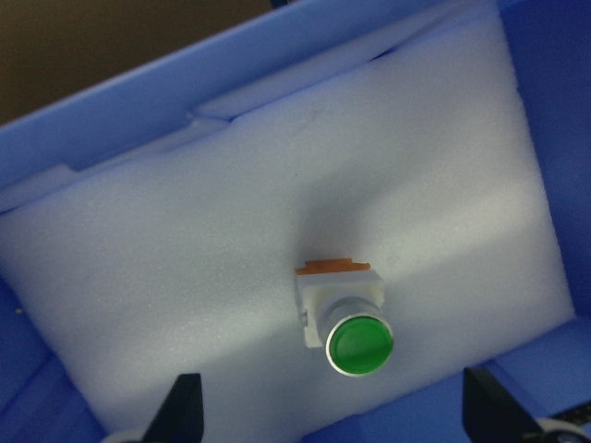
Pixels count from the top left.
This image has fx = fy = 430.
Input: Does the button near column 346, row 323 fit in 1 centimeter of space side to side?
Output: No
